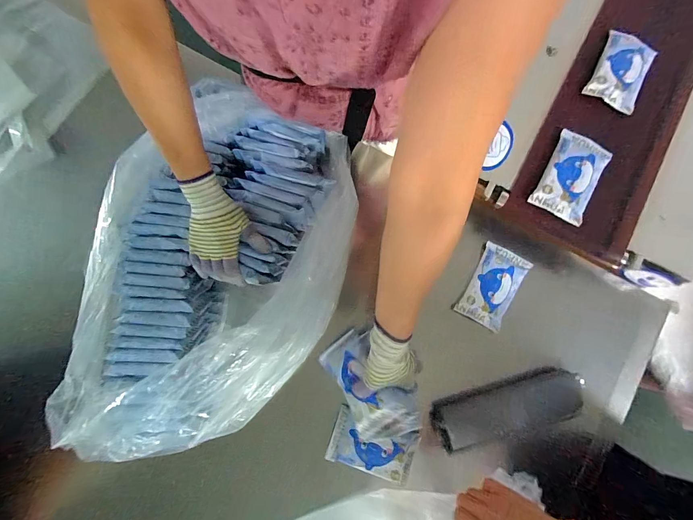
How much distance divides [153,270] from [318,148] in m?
0.340

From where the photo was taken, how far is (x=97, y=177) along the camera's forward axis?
71.6 centimetres

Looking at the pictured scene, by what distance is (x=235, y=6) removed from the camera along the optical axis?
0.822 feet

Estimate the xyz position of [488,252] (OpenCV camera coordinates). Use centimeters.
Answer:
(25.6, -1.5, 56.7)

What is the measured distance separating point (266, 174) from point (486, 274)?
41.9cm

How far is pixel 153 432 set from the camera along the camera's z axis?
0.446 meters

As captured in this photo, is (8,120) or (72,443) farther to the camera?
(8,120)

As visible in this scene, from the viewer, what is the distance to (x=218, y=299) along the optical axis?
1.867 feet

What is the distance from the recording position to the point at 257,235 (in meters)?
0.499

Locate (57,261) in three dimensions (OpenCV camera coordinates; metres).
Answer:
(-0.701, 0.003, 0.760)

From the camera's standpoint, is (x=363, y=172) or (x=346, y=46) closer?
(x=346, y=46)

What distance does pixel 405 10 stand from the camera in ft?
0.735

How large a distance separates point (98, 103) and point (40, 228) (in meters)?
0.301

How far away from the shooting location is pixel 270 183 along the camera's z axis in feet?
1.723

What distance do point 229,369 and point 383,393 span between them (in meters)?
0.216

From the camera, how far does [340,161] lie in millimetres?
538

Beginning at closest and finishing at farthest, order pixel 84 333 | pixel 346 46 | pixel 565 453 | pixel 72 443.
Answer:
1. pixel 346 46
2. pixel 72 443
3. pixel 84 333
4. pixel 565 453

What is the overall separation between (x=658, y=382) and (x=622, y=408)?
0.311m

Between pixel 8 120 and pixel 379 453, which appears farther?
pixel 8 120

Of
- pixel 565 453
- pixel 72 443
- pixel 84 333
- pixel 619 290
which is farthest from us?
pixel 619 290

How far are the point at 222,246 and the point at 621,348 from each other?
715mm

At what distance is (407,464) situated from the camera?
1.689ft

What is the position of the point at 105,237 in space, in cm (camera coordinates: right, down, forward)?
(-36.7, -3.5, 47.8)
